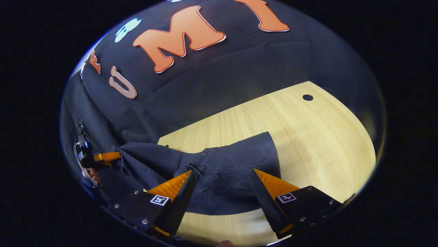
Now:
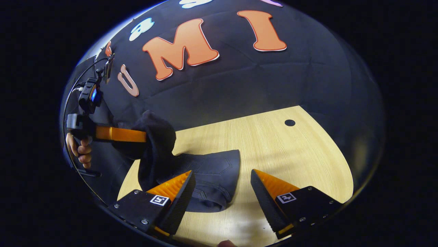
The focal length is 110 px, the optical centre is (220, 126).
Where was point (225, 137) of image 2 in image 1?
[247, 121]
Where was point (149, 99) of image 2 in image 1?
[151, 97]
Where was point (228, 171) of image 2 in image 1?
[268, 158]
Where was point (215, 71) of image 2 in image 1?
[223, 53]
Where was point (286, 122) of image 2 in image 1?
[304, 97]
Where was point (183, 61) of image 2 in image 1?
[185, 47]
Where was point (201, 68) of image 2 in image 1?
[207, 52]
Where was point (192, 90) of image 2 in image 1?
[200, 76]
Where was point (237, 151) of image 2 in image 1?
[267, 133]
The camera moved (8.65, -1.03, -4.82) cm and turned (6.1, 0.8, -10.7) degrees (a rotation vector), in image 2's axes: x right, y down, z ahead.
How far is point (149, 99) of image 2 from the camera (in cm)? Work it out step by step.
Match in image 1: (151, 97)
Lens distortion: too large to triangulate
Estimated depth ≈ 58.0 cm
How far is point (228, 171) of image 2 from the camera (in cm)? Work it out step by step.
Match in image 1: (268, 158)
Lens distortion: too large to triangulate
Estimated depth ≈ 33.1 cm
